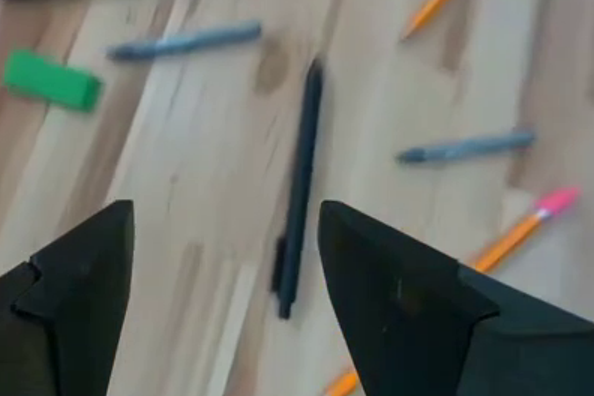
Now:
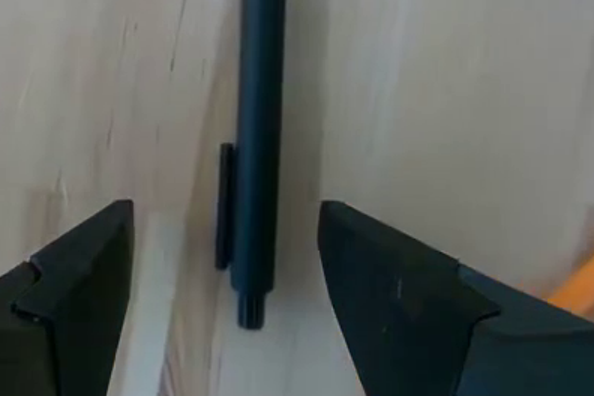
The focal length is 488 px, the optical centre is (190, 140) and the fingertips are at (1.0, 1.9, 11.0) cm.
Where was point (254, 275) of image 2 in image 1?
[289, 291]
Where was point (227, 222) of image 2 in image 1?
[279, 264]
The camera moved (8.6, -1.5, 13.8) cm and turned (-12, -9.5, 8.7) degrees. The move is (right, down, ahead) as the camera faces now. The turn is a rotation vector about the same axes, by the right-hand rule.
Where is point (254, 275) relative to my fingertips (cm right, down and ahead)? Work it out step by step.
In image 1: (289, 291)
Lens distortion: small
Without the rotation = (289, 291) rotated by (12, 9.5, -8.7) degrees = (386, 167)
Disparity in x = 386 − 254 = 132 px
Pixels from centre = 386 − 190 = 196 px
Depth = (focal length × move right − pixels from centre × move ahead) ÷ disparity = (488 × 8.6 − 196 × 13.8) ÷ 132 = (4196.8 − 2704.8) ÷ 132 = 1492 ÷ 132 = 11.3 cm
Right of the camera = (x − centre x) × depth ÷ focal length = (254 − 190) × 11.3 ÷ 488 = 1.5 cm
Down from the camera = (y − centre y) × depth ÷ focal length = (275 − 140) × 11.3 ÷ 488 = 3.1 cm
From the fingertips = (right, down, depth) − fingertips = (1.5, 3.1, 11.3) − (1.0, 1.9, 11.0) = (0.5, 1.2, 0.3) cm
Would the fingertips close on that exact spot? maybe
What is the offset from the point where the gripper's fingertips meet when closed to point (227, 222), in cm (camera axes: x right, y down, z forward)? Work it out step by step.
In image 1: (279, 264)
Lens distortion: small
Without the rotation = (279, 264) rotated by (12, 9.5, -8.7) degrees = (373, 141)
Disparity in x = 373 − 227 = 146 px
Pixels from centre = 373 − 190 = 183 px
Depth = (focal length × move right − pixels from centre × move ahead) ÷ disparity = (488 × 8.6 − 183 × 13.8) ÷ 146 = (4196.8 − 2525.4) ÷ 146 = 1671.4 ÷ 146 = 11.4 cm
Right of the camera = (x − centre x) × depth ÷ focal length = (227 − 190) × 11.4 ÷ 488 = 0.9 cm
Down from the camera = (y − centre y) × depth ÷ focal length = (222 − 140) × 11.4 ÷ 488 = 1.9 cm
From the fingertips = (right, down, depth) − fingertips = (0.9, 1.9, 11.4) − (1.0, 1.9, 11.0) = (-0.1, 0.0, 0.4) cm
Would the fingertips close on that exact spot? yes
